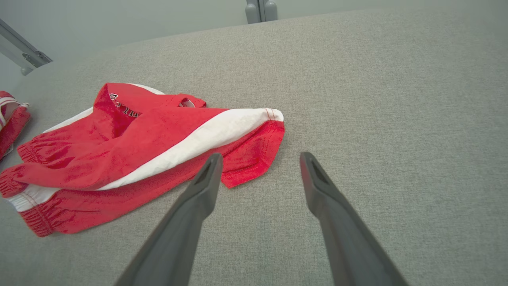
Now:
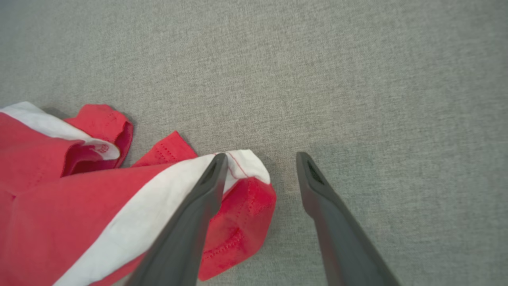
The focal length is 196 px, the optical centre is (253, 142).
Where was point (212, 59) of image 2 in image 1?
[257, 85]
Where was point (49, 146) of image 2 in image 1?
[172, 97]
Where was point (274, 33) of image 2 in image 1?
[290, 78]
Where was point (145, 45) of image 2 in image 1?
[221, 74]
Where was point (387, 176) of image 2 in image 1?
[341, 142]
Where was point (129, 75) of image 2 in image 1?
[209, 86]
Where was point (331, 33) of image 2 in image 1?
[317, 82]
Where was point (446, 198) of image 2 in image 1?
[371, 155]
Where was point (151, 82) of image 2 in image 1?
[221, 90]
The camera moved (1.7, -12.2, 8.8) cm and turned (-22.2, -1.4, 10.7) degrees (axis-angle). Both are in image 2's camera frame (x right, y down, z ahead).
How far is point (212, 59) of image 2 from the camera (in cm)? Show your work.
Same point in image 1: (257, 85)
Lens distortion: small
Corrected for the turn = (257, 85) rotated by (22.2, 1.4, -10.7) degrees = (242, -13)
Shift in y = -13 - 59 = -72 px
Pixels from centre = -13 - 142 = -155 px
Depth = (focal length × move down - pixels from centre × move ahead) / shift = (196 × (-12.2) - (-155) × 8.8) / (-72) = (-2391.2 - (-1364)) / (-72) = -1027.2 / (-72) = 14.3 cm
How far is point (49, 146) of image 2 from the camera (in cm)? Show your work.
Same point in image 1: (172, 97)
Lens distortion: too large to triangulate
Estimated depth ≈ 11.5 cm
